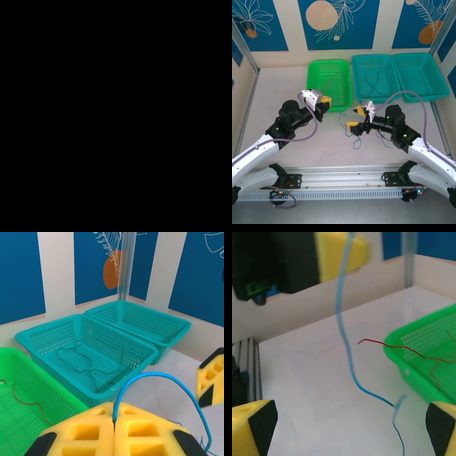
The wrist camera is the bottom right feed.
Tell me whether the point at 392,379 is closer to the camera than the point at 366,448.
1) No
2) Yes

1

Find the depth of the point at 391,448.
1) 62.4 cm
2) 260.0 cm
3) 127.4 cm
4) 30.6 cm

4

Which is closer to where the photo was taken from, the point at 362,429 or the point at 364,359?
1) the point at 364,359
2) the point at 362,429

2

Tell me the distance between the camera and the point at 406,249.
1) 50.5 cm
2) 76.6 cm

2

please estimate depth for the point at 391,408
1) 36.6 cm
2) 15.1 cm
3) 56.9 cm
4) 23.5 cm

1

Measure the point at 392,379 to the point at 362,429, straight line.
1) 2.4 cm
2) 4.3 cm
3) 13.7 cm
4) 7.6 cm

3

